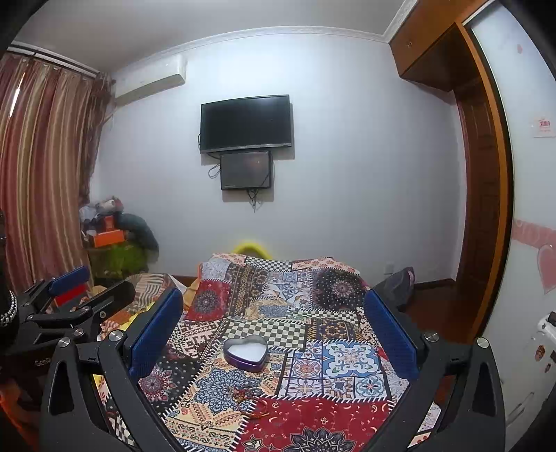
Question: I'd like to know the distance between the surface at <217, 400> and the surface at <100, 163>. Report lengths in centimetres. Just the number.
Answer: 249.8

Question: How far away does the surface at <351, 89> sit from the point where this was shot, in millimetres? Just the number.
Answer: 1412

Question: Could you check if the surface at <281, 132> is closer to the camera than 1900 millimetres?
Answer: Yes

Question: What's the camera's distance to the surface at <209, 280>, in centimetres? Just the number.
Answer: 88.6

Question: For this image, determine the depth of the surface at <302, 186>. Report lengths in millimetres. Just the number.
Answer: 1611

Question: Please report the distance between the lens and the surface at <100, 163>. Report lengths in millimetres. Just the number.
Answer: 1713

